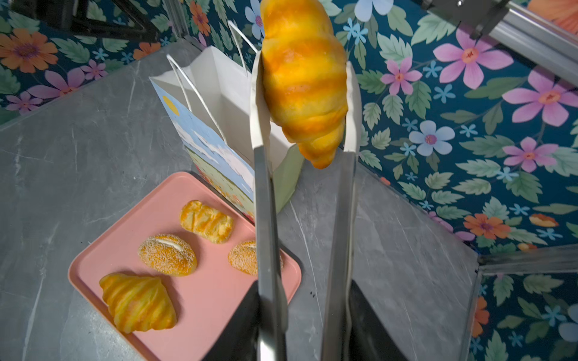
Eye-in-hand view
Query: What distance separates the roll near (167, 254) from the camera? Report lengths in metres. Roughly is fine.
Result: 0.38 m.
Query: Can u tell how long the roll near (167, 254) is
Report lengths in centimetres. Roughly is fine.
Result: 11 cm.
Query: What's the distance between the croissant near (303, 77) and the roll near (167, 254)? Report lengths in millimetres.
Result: 416 mm.
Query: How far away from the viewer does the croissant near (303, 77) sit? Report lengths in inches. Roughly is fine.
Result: 4 in.
